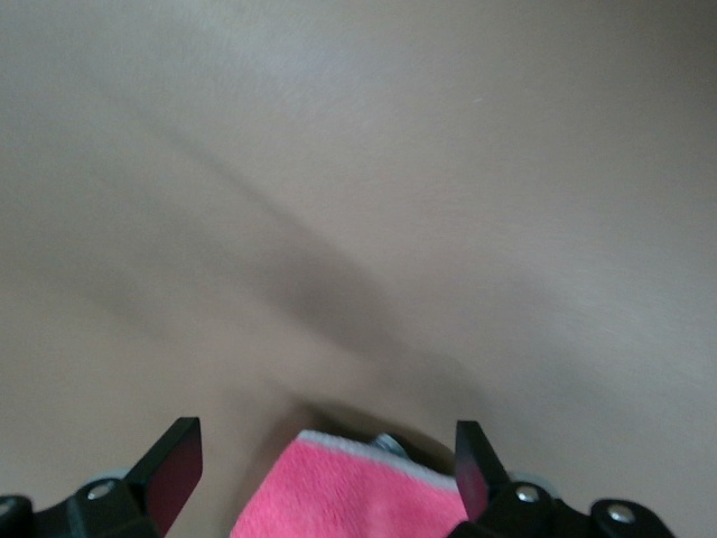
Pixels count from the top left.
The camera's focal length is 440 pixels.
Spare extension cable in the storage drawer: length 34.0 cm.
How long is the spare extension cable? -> The spare extension cable is 34.0 cm long.
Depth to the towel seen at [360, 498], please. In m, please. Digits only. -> 0.196
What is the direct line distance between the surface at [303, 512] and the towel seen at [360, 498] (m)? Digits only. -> 0.028
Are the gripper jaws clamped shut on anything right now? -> No, the jaws are open.
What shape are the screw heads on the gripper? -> Round.
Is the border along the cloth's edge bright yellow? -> No, it's grey.
